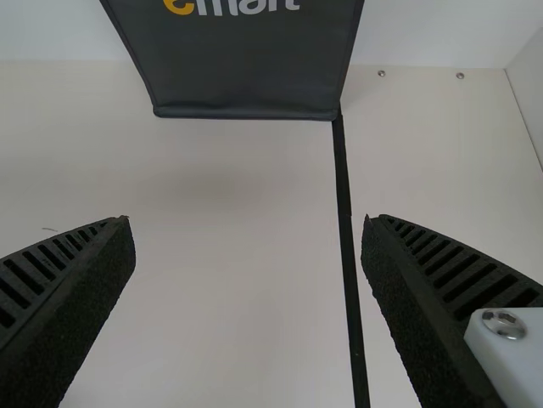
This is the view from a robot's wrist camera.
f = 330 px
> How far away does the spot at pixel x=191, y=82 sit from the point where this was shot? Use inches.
Approximately 18.9 inches.
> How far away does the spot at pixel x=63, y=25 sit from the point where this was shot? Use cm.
The camera is 53.5 centimetres from the spot at pixel x=63, y=25.
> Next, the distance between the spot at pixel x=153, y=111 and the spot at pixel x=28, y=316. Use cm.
Roughly 52.7 centimetres in a straight line.
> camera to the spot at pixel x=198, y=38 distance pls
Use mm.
That's 414 millimetres.
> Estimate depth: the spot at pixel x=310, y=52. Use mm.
It's 432 millimetres away.
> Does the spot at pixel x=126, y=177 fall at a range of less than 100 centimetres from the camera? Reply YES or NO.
YES.
